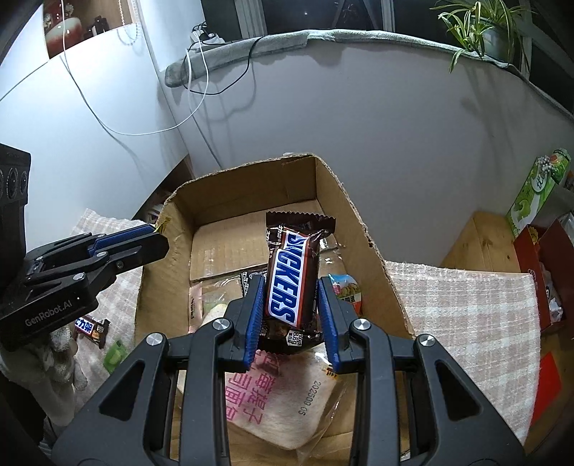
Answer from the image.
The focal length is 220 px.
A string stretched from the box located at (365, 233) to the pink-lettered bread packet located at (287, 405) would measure 12.2 centimetres.
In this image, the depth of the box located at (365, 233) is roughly 14.5 centimetres.
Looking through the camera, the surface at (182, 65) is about 42.3 centimetres away.
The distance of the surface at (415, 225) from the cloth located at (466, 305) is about 53.3 centimetres.
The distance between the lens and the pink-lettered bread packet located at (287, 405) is 9.6 centimetres.
